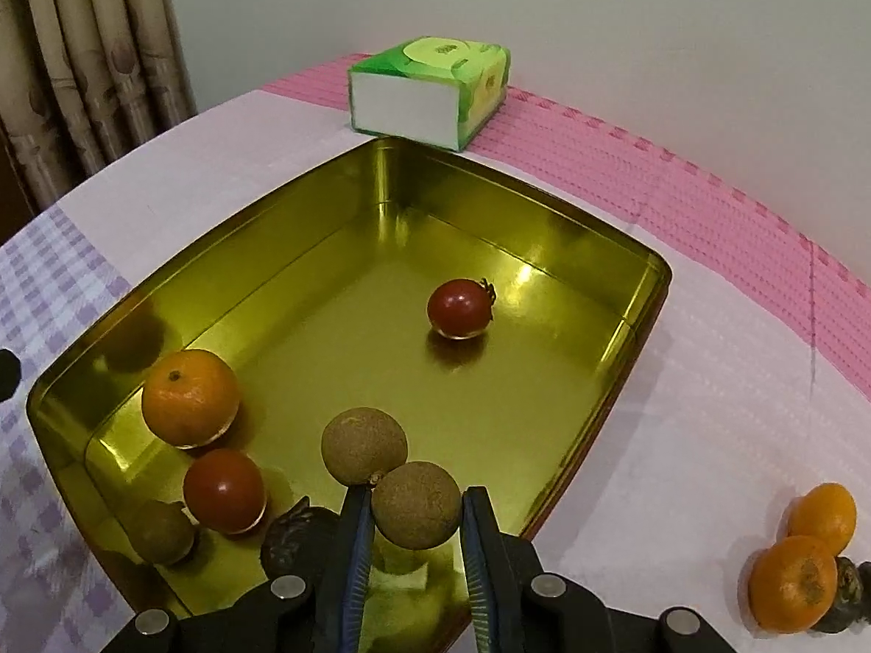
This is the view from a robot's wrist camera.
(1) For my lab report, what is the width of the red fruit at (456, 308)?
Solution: In reality, the red fruit at (456, 308) is 1.1 inches wide.
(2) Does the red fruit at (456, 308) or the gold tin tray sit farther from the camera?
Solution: Comparing how far the red fruit at (456, 308) and the gold tin tray are from the camera, the farther is the gold tin tray.
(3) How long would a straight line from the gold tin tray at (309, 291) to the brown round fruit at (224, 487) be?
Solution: Taking depth into account, the gold tin tray at (309, 291) and the brown round fruit at (224, 487) are 4.7 inches apart.
